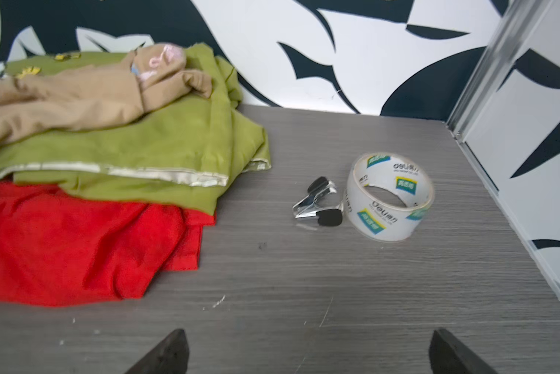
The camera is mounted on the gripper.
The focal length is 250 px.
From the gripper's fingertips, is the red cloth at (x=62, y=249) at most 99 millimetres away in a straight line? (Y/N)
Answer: N
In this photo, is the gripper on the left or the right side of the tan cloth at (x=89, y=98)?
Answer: right
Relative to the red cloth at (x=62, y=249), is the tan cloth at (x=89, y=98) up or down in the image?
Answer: up
